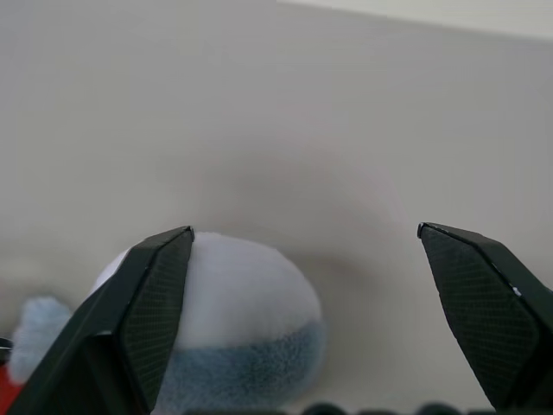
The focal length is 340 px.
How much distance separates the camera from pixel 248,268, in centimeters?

10.6

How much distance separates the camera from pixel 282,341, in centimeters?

9.9

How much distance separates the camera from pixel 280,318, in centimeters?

10.1

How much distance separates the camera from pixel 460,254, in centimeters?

8.2

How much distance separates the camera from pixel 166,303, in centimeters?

7.8

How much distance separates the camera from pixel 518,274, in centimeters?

6.8

